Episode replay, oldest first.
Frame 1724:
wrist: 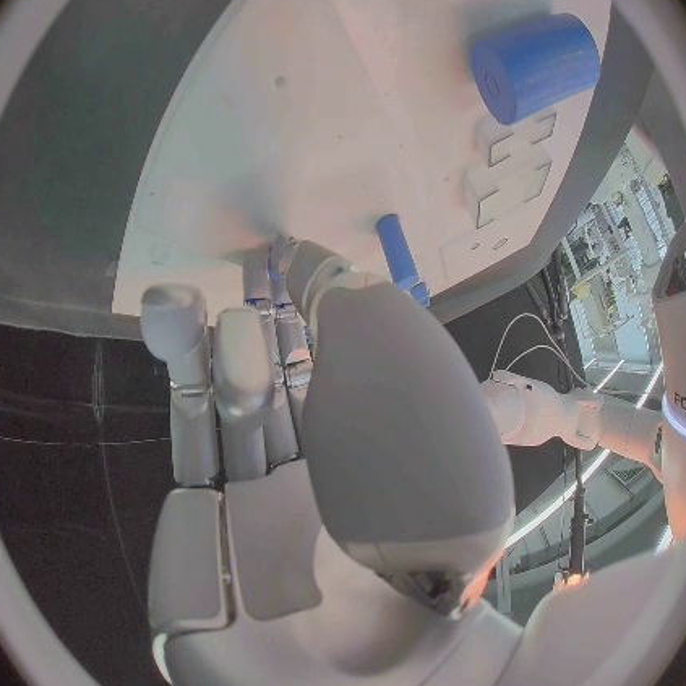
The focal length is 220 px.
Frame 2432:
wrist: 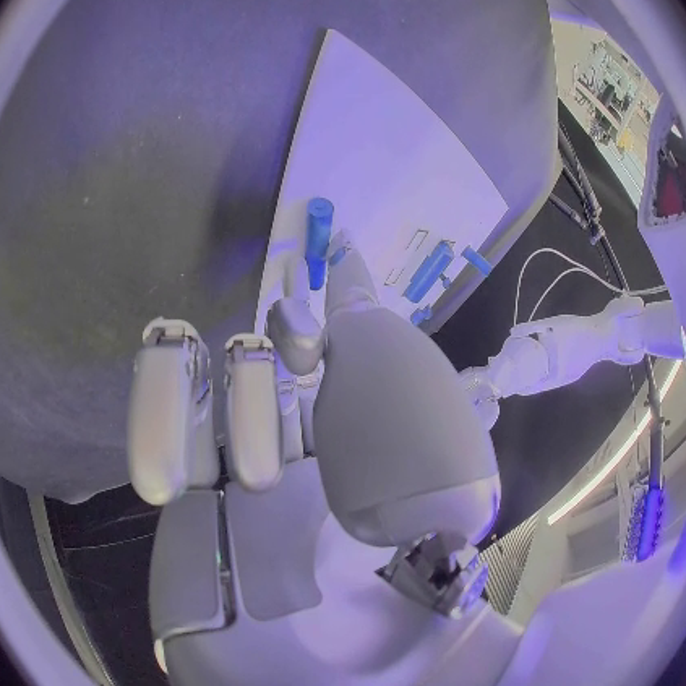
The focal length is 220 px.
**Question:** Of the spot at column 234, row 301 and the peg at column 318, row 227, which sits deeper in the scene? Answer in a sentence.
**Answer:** Comparing the peg at column 318, row 227 and the spot at column 234, row 301, the more distant object is the spot at column 234, row 301.

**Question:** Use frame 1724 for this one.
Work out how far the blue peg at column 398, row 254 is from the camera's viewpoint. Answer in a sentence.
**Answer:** The image puts the blue peg at column 398, row 254 at a depth of 12.6 cm.

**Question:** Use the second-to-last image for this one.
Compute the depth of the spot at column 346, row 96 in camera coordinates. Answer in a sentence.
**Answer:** Seen from the camera, the spot at column 346, row 96 lies at a depth of 6.4 cm.

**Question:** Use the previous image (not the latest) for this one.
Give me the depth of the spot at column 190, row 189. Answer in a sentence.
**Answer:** The image puts the spot at column 190, row 189 at a depth of 7.5 cm.

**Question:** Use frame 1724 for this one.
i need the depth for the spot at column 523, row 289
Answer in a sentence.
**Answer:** The camera is separated from the spot at column 523, row 289 by 60.5 cm.

